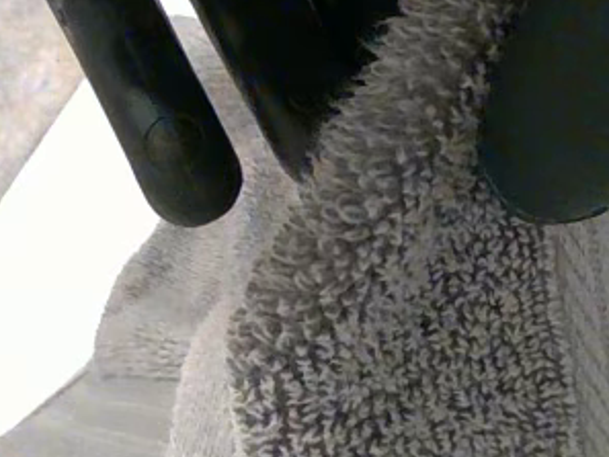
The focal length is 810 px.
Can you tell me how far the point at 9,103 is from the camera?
0.658 m

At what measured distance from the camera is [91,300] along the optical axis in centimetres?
43.3

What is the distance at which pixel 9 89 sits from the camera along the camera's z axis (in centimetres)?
65.7

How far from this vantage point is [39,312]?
0.478 m
